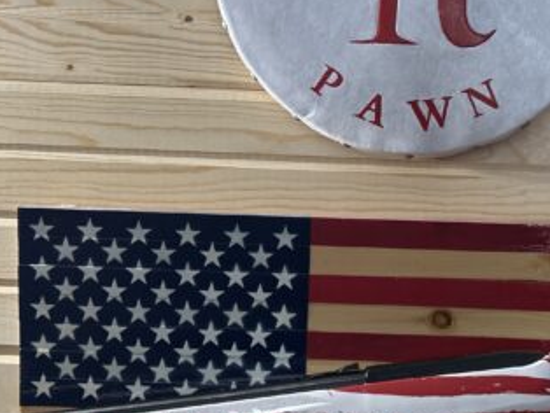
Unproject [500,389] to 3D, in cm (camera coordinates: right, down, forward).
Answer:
(27, 22, 134)

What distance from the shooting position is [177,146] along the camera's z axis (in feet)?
5.01

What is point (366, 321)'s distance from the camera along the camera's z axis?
1.50m

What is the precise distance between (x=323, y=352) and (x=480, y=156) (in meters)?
0.33

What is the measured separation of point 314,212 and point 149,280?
9.2 inches

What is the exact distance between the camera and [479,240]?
146cm

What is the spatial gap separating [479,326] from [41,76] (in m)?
0.67

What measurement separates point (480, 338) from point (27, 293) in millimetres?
602

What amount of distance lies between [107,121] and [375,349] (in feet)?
1.54

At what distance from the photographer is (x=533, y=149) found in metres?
1.46

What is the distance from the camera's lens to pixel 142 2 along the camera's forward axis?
152 centimetres

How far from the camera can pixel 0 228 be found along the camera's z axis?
1.58 meters

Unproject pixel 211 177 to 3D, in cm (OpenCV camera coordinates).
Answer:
(-8, -4, 152)

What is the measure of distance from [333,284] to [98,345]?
1.05 ft

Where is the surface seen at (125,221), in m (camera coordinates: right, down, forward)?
(-0.19, 0.02, 1.52)

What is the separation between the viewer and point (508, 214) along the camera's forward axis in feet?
4.84

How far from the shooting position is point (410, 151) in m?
1.45

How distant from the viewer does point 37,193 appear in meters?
1.56
